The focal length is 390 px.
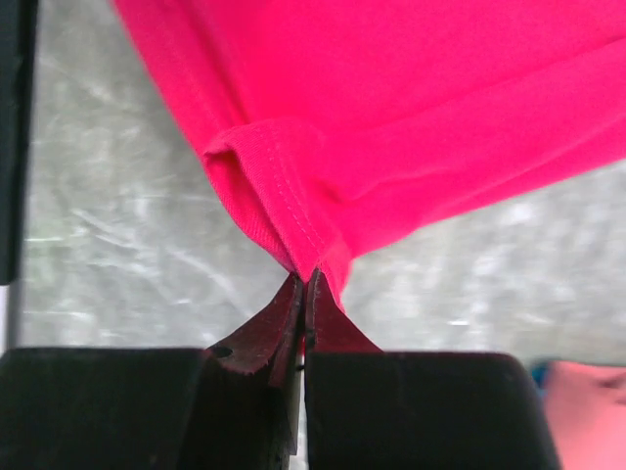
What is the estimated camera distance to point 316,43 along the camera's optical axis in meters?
0.20

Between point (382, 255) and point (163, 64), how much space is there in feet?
0.54

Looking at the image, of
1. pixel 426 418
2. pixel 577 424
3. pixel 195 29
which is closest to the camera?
pixel 426 418

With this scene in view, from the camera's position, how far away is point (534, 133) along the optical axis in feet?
0.74

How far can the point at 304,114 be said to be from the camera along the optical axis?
0.696ft

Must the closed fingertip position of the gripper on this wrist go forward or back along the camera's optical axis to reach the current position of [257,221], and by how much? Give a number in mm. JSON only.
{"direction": "forward", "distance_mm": 19}

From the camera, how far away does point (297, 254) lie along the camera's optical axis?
0.515ft

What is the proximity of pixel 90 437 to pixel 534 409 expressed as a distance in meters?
0.04

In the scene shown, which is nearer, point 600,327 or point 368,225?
point 368,225

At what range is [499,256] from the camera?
263mm

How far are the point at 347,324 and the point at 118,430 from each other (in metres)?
0.07

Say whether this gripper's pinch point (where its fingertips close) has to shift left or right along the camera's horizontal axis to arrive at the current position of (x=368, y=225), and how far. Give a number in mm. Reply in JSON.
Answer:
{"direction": "right", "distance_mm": 34}

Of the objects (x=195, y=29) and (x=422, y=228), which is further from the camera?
(x=422, y=228)

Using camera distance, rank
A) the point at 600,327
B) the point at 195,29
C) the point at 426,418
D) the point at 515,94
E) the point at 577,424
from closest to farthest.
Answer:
the point at 426,418 < the point at 195,29 < the point at 515,94 < the point at 577,424 < the point at 600,327

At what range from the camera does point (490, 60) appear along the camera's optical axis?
0.22 meters

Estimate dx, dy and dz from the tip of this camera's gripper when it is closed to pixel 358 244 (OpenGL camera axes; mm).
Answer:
(28, 11, -89)

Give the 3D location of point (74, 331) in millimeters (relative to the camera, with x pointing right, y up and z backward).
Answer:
(-154, -61, -237)

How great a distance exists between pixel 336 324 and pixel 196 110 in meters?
0.14

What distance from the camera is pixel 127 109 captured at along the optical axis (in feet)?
0.67

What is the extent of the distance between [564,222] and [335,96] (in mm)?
181

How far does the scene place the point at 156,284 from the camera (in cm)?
23.5

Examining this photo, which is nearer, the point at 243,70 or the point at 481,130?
the point at 243,70

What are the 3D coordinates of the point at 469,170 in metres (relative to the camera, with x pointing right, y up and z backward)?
(0.089, 0.037, -0.231)

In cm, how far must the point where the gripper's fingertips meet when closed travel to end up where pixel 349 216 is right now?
8.8

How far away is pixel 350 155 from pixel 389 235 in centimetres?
5.8

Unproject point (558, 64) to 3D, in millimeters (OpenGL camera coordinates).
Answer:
(137, 97, -219)

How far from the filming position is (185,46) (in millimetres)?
184
